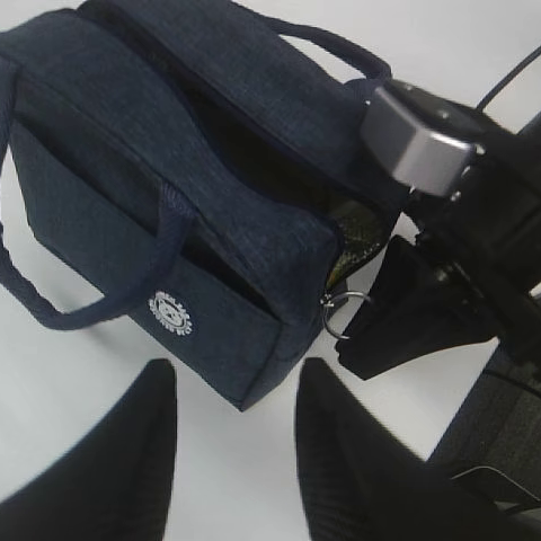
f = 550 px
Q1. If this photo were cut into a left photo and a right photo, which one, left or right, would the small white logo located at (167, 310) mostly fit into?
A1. left

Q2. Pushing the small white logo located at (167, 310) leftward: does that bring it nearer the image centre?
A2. no

